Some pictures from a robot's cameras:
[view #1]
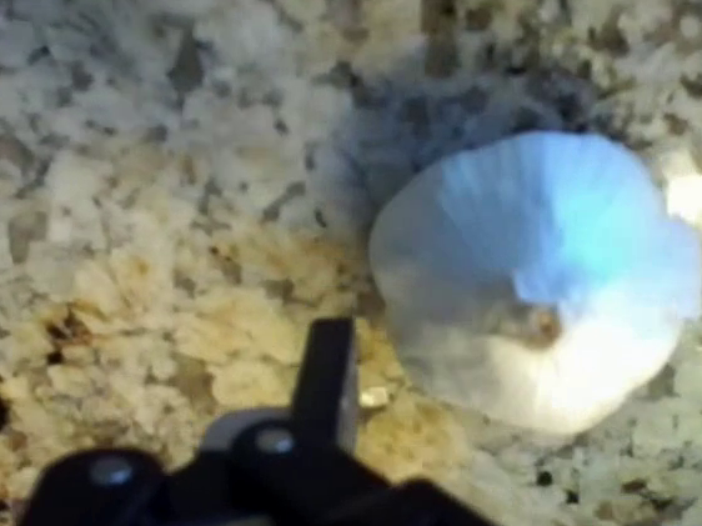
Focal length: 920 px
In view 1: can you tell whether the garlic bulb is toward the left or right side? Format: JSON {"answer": "right"}
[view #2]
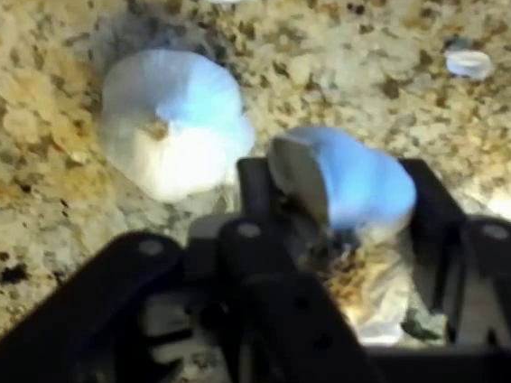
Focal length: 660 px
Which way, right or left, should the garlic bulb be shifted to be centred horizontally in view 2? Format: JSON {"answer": "right"}
